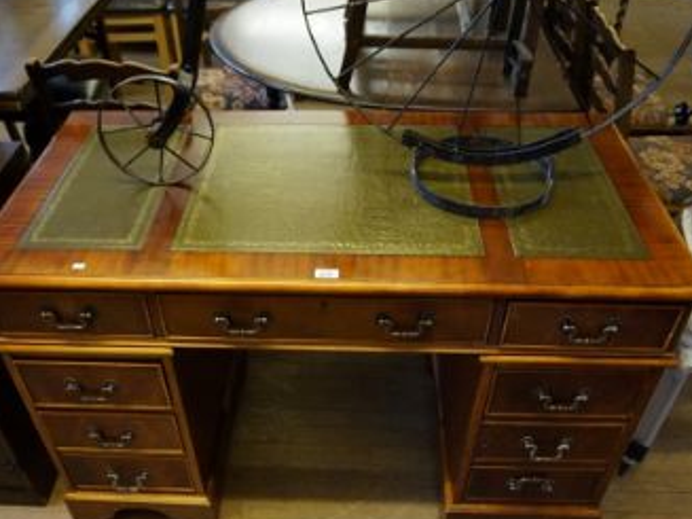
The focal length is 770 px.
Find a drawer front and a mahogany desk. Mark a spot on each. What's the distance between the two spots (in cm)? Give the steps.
Drawer front: at (326, 320), depth ≈ 132.8 cm
Mahogany desk: at (210, 308), depth ≈ 131.4 cm
Difference across the image ≈ 20.1 cm
Depth difference = 132.8 - 131.4 = 1.4 cm
Distance = √(difference across the image² + depth difference²) = √(20.1² + 1.4²) = 20.1 cm
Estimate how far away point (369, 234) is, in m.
1.331
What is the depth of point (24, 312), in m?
1.338
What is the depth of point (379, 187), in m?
1.437
